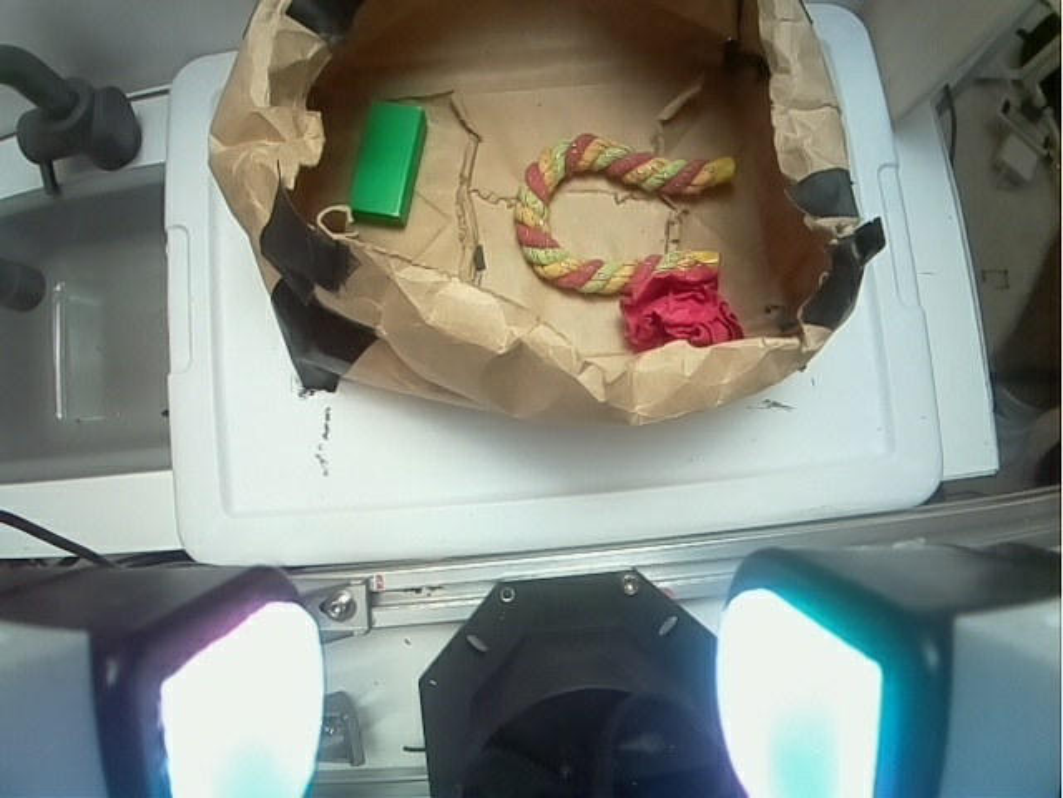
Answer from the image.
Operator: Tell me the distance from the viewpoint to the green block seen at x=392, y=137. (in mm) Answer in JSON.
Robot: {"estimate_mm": 283}
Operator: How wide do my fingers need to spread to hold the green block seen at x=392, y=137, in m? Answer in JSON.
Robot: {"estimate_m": 0.032}
